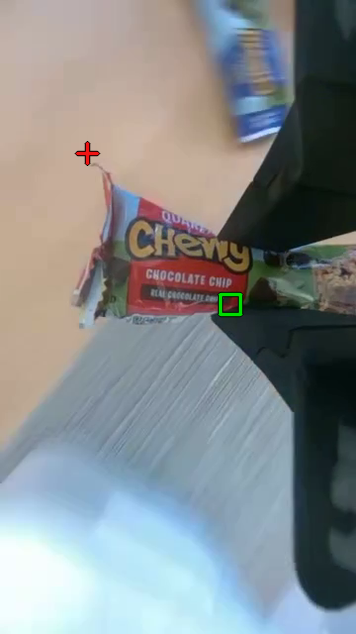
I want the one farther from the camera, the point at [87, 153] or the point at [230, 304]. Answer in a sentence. I'd go with the point at [87, 153].
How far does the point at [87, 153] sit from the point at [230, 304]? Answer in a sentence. That's roughly 13.6 centimetres.
